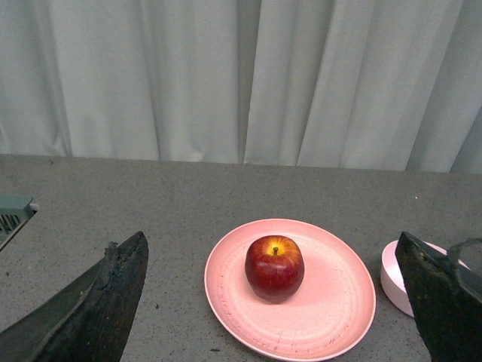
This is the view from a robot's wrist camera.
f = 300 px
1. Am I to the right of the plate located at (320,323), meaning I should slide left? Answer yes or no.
No.
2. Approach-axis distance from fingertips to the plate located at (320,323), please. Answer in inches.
About 6.3 in, forward only.
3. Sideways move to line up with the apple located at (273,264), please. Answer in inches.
Probably 1.2 in to the right.
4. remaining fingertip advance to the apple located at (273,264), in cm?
That'd be 19.0 cm.
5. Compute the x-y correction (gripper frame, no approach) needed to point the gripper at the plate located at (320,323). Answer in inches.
It's 3.6 in to the right and 10.7 in down.
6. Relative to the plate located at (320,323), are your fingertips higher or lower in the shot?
In the shot, the fingertips appear higher than the plate located at (320,323).
